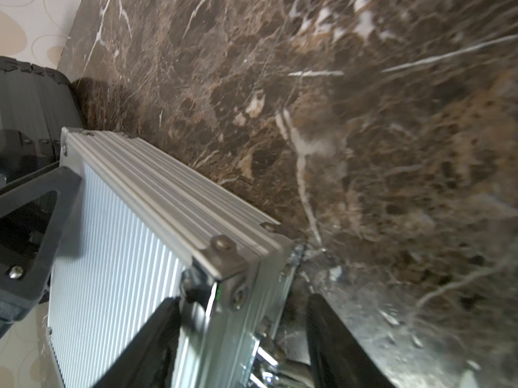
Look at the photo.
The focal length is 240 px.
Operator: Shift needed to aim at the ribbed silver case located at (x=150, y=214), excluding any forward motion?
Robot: 0.043 m to the left, then 0.020 m up
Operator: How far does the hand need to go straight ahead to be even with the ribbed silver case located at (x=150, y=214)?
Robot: 0.030 m
